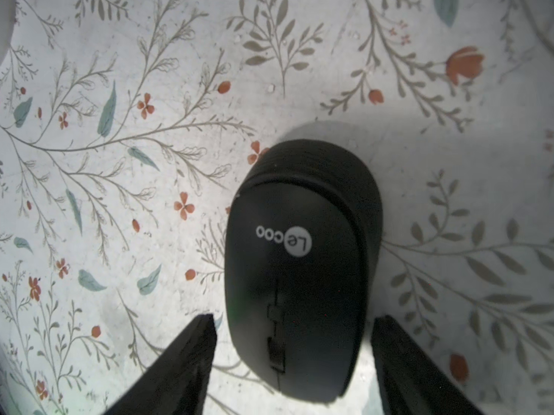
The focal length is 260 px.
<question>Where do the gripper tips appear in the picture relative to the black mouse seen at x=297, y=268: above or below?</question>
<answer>In the picture, the gripper tips are below the black mouse seen at x=297, y=268.</answer>
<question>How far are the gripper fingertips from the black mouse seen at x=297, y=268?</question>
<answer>Around 0.03 m to the black mouse seen at x=297, y=268.</answer>
